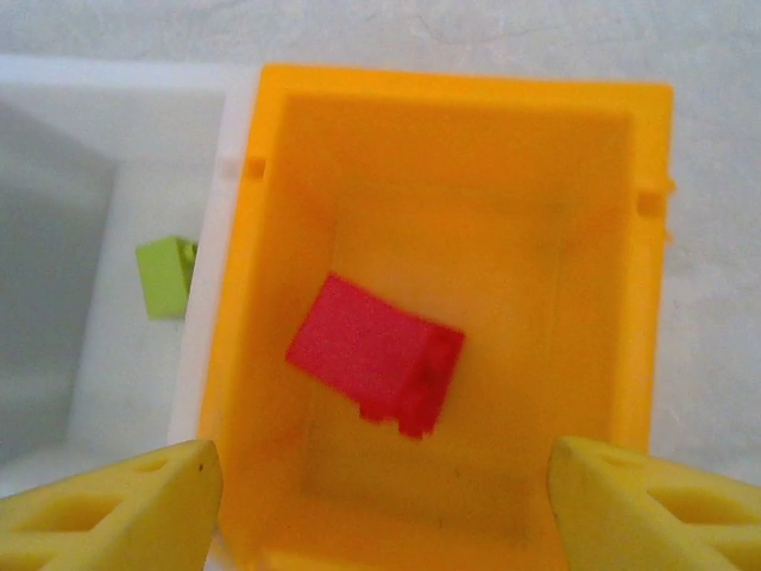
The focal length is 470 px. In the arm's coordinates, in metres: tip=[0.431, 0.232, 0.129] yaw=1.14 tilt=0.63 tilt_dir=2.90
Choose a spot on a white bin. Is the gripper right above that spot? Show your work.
White bin: at (123, 154)
Where the gripper would land: (406, 425)
Error right in the picture ≈ -0.138 m
Error up in the picture ≈ 0.121 m
Picture right, in the arm's axes = (cos(yaw), sin(yaw)) = (cos(1.14), sin(1.14)) = (0.418, 0.909)
Picture up, in the arm's axes = (-sin(yaw), cos(yaw)) = (-0.909, 0.418)
Move = error right × picture right + error up × picture up = -0.138 × (0.418, 0.909) + 0.121 × (-0.909, 0.418) = (-0.168, -0.075) m
Target = tip + move = (0.431, 0.232) + (-0.168, -0.075) = (0.263, 0.157) m
Length of the move = √((-0.168)² + (-0.075)²) = 0.184 m
Lined up (within 0.02 m)? 0.184 ≥ 0.02, so no
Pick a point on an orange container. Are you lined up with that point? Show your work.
Orange container: at (495, 207)
Where the gripper would land: (406, 425)
Error right in the picture ≈ 0.037 m
Error up in the picture ≈ 0.085 m
Picture right, in the arm's axes = (cos(yaw), sin(yaw)) = (cos(1.14), sin(1.14)) = (0.418, 0.909)
Picture up, in the arm's axes = (-sin(yaw), cos(yaw)) = (-0.909, 0.418)
Move = error right × picture right + error up × picture up = 0.037 × (0.418, 0.909) + 0.085 × (-0.909, 0.418) = (-0.062, 0.069) m
Target = tip + move = (0.431, 0.232) + (-0.062, 0.069) = (0.369, 0.301) m
Length of the move = √((-0.062)² + 0.069²) = 0.093 m
Lined up (within 0.02 m)? 0.093 ≥ 0.02, so no
